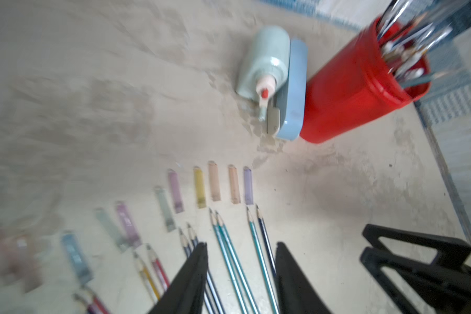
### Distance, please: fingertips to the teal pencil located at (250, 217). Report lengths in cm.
15.4cm

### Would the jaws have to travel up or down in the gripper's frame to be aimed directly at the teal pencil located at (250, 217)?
down

